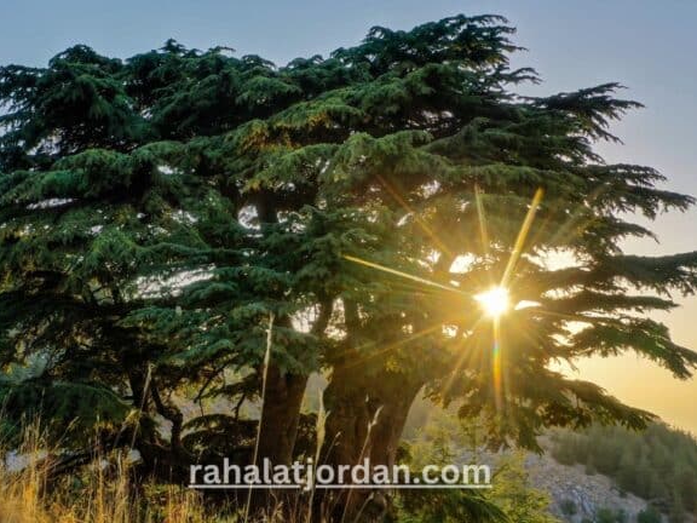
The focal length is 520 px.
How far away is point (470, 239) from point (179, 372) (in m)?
4.97

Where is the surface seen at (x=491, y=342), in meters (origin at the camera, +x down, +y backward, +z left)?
(0.99, -6.55, -1.75)

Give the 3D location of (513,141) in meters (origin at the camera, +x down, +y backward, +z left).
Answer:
(-1.53, -6.78, -2.08)

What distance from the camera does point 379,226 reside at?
569 cm

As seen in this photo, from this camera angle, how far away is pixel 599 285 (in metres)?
7.63

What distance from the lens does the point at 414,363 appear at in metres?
5.77

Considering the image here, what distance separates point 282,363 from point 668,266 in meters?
5.64

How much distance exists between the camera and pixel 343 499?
309 inches

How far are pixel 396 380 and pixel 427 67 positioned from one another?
4.22 meters

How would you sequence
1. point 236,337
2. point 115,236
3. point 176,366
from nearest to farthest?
point 236,337 < point 115,236 < point 176,366

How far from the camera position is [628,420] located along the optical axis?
7479 mm

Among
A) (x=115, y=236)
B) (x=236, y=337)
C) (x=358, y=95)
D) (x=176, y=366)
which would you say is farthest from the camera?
(x=176, y=366)

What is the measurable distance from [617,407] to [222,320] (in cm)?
557

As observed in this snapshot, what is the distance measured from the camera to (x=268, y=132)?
7081 millimetres

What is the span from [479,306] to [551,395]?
1468 millimetres

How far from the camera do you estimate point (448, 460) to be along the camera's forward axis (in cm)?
1956

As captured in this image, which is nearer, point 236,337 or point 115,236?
point 236,337

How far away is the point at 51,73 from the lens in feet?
23.4

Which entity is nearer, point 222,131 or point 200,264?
point 200,264

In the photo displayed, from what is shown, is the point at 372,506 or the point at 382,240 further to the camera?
the point at 372,506

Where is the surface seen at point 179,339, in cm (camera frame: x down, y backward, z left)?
(80, -518, 173)

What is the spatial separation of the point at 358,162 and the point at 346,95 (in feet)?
3.55

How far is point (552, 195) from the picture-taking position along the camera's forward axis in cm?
673
